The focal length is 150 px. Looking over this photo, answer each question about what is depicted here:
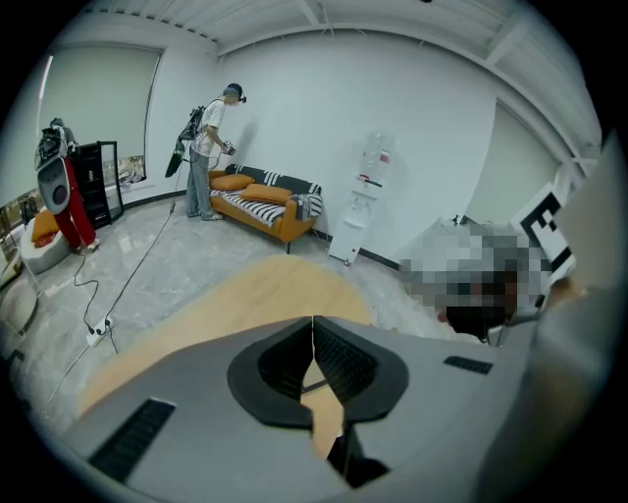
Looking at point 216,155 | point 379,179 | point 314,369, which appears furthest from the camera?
point 216,155

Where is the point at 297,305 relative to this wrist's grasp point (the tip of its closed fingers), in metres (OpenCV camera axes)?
(-0.052, 0.134, 0.350)

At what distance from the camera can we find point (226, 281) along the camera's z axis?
1.500ft

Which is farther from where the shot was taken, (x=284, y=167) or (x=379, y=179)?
(x=284, y=167)

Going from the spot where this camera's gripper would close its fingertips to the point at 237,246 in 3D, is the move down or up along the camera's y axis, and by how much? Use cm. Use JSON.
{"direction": "up", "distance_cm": 6.6}

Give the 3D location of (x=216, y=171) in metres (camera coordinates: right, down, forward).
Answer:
(-1.390, -1.112, 1.805)

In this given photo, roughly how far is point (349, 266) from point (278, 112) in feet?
6.88

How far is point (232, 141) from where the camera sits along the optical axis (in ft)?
6.03

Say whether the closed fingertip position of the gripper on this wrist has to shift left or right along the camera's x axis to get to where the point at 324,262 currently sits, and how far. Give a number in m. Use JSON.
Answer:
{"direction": "right", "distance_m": 0.123}

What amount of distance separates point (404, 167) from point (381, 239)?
2.735 ft

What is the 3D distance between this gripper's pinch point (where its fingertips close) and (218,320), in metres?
0.38

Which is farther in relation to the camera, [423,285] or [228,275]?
[228,275]

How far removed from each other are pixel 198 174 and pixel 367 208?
1826mm

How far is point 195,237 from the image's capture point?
129.7 centimetres

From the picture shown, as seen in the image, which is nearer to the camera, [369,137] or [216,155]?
[369,137]

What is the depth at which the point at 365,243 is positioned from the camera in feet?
5.73

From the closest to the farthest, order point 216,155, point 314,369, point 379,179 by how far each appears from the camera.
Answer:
1. point 314,369
2. point 379,179
3. point 216,155

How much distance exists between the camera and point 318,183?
5.530ft

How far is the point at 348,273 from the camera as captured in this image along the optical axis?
143.9cm

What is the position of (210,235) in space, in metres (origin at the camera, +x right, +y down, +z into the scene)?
(-1.073, -0.129, 1.394)

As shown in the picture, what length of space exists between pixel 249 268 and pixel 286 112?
1.98m

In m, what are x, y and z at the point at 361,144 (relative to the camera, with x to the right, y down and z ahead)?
(0.531, -1.088, 1.341)

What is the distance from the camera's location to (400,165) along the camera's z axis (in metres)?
1.28

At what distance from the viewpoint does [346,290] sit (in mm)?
575

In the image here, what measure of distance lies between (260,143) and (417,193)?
2040 mm

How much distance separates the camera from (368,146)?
44.56 inches

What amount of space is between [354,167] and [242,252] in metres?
1.45
